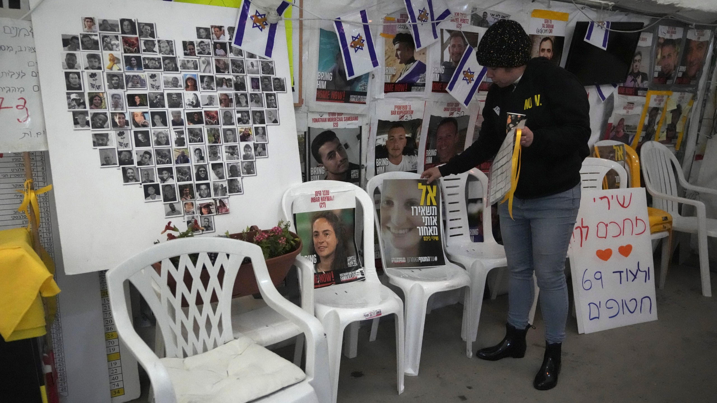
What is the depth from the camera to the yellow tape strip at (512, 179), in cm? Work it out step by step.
Edge pixels: (520, 128), (509, 215)
True span across the line of sight ≈ 35.6 cm
Span in pixels = √((520 - 509)² + (215 - 128)²) = 88 px
Focal length ≈ 480 px
Depth = focal length · true span / span in pixels = 480 · 35.6 / 88 = 194.2 cm
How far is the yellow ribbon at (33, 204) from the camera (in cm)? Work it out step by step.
Edge pixels: (47, 185), (32, 228)
True span across the line of sight ≈ 16.6 cm
Span in pixels = √((47 - 32)² + (228 - 185)²) = 46 px
Depth = focal length · true span / span in pixels = 480 · 16.6 / 46 = 173.2 cm
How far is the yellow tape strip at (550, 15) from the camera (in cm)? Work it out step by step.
Edge pixels: (531, 12), (568, 17)
True span across the line of sight ≈ 25.6 cm
Span in pixels = √((568 - 531)² + (17 - 12)²) = 37 px
Depth = focal length · true span / span in pixels = 480 · 25.6 / 37 = 332.1 cm
